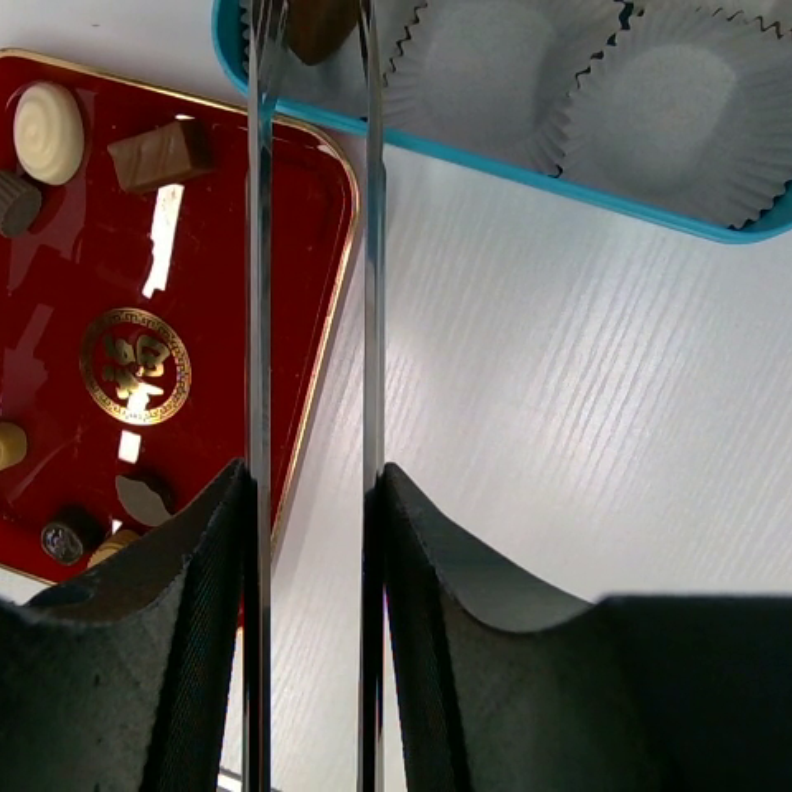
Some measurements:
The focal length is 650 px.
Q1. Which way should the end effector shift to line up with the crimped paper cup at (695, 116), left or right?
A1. Right.

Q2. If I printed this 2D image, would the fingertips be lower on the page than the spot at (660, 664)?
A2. No.

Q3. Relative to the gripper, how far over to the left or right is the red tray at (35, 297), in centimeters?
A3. 13.0 centimeters left.

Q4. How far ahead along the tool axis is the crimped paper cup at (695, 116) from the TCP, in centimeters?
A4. Around 13.4 centimeters.

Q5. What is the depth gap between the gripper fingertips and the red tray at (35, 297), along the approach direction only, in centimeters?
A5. Around 13.9 centimeters.

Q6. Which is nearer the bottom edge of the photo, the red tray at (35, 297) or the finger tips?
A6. The finger tips.

